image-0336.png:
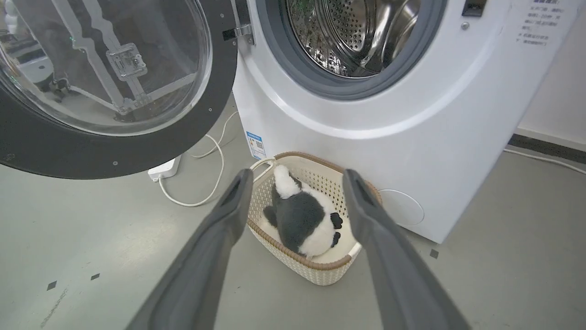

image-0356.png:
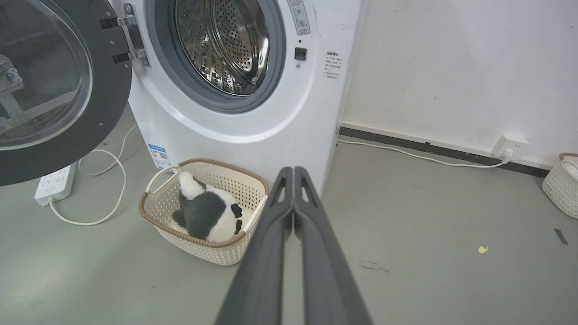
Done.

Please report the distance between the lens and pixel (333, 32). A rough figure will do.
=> About 375 millimeters.
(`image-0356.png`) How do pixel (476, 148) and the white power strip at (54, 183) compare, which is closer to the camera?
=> The white power strip at (54, 183).
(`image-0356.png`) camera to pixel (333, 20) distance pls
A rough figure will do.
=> About 364 millimeters.
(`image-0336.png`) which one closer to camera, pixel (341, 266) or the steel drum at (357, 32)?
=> Pixel (341, 266).
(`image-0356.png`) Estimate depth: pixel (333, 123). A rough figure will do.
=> About 474 millimeters.
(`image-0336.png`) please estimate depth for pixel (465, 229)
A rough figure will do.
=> About 557 millimeters.
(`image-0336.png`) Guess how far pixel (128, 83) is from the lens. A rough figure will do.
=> About 377 millimeters.
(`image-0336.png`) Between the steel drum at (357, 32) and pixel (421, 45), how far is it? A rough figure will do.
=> About 456 millimeters.
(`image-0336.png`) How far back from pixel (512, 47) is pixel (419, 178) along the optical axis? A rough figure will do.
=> About 182 millimeters.
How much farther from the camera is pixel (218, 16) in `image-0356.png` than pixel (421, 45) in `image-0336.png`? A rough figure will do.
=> 380 millimeters.
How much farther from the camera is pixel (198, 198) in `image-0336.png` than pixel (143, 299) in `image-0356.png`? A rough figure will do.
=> 220 millimeters.
